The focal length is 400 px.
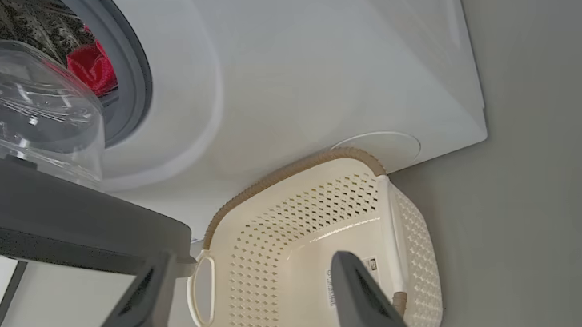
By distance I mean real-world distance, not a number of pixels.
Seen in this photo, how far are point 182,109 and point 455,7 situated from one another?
0.381 metres

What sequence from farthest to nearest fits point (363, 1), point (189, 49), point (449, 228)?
point (449, 228) > point (189, 49) > point (363, 1)

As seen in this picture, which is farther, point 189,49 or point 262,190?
point 262,190

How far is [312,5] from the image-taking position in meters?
0.292

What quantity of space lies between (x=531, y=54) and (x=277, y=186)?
333 millimetres

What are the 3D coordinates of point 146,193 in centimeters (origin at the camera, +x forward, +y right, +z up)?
(56.7, -21.6, -4.5)

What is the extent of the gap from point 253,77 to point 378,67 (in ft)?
0.352

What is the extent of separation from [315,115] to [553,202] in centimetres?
25.4

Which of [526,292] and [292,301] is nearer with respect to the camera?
[526,292]

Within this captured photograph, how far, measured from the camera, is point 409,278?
0.346 metres

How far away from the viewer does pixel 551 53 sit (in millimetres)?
480

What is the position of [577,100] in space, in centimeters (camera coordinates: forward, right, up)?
(44.3, 29.4, 6.4)

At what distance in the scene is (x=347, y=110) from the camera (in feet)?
1.330

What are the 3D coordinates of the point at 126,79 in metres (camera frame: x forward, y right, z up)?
(0.367, -0.158, 0.081)

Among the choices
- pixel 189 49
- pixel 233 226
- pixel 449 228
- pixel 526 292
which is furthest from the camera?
pixel 233 226

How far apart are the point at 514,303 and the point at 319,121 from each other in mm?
268

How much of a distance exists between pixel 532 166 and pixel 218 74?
1.124 ft

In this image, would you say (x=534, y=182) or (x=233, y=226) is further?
(x=233, y=226)

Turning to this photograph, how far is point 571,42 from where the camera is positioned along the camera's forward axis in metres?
0.470

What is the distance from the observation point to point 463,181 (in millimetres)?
491

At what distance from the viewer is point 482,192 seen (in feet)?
1.548

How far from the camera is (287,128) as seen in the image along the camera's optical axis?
43.1 cm

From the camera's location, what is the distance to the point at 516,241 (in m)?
0.428
